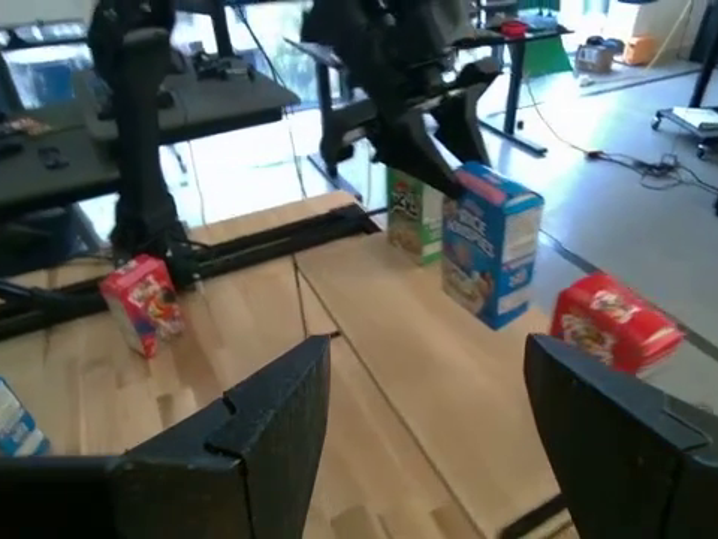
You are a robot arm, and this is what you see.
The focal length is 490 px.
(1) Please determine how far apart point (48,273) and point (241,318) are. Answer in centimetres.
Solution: 38.6 centimetres
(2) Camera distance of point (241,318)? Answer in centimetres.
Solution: 75.1 centimetres
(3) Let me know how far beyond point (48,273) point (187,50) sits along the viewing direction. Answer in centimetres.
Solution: 57.7 centimetres
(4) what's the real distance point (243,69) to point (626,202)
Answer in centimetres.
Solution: 225.5 centimetres
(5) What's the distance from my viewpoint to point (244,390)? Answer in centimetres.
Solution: 7.9 centimetres
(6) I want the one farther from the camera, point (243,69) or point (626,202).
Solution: Point (626,202)
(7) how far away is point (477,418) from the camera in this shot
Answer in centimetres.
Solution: 40.2 centimetres
